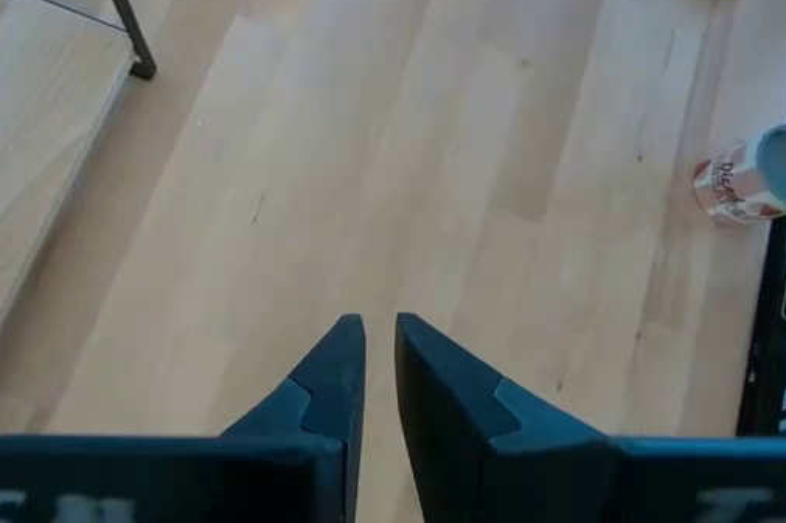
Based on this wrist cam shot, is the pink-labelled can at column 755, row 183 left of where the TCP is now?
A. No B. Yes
A. No
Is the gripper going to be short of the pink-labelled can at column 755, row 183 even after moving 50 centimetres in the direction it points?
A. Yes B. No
B. No
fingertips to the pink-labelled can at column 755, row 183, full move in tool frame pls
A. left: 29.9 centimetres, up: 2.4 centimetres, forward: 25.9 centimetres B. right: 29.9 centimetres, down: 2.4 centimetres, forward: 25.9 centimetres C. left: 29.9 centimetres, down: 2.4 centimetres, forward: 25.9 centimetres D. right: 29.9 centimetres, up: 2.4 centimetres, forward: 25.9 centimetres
B. right: 29.9 centimetres, down: 2.4 centimetres, forward: 25.9 centimetres
